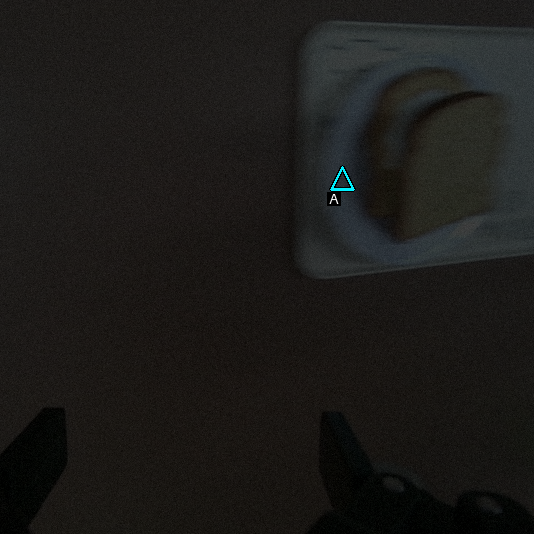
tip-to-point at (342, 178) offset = right: 14 centimetres, then up: 14 centimetres, then forward: 33 centimetres
